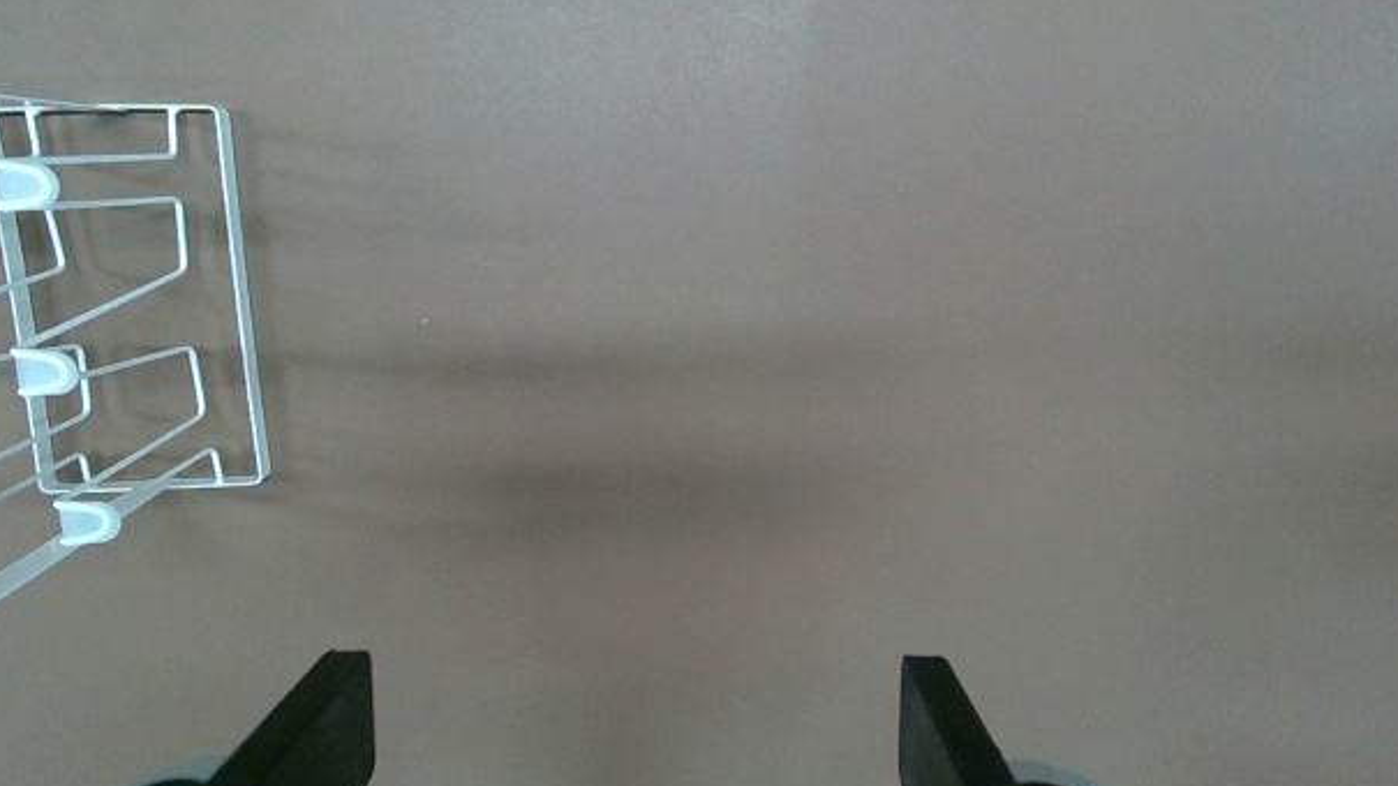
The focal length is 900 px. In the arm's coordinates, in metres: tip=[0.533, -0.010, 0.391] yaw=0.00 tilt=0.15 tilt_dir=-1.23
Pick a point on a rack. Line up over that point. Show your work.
Rack: pixel (40, 193)
Where the gripper would land: (649, 295)
Gap right in the image ~ -0.259 m
Gap up in the image ~ 0.074 m
Image right, in the arm's axes = (cos(yaw), sin(yaw)) = (cos(0.00), sin(0.00)) = (1.000, 0.000)
Image up, in the arm's axes = (-sin(yaw), cos(yaw)) = (0.000, 1.000)
Move = gap right * image right + gap up * image up = -0.259 * (1.000, 0.000) + 0.074 * (0.000, 1.000) = (-0.259, 0.074) m
New position = tip + move = (0.533, -0.010) + (-0.259, 0.074) = (0.274, 0.064) m
Length of the move = sqrt((-0.259)**2 + 0.074**2) = 0.269 m
Already lined up (within 0.02 m)? 0.269 >= 0.02, so no
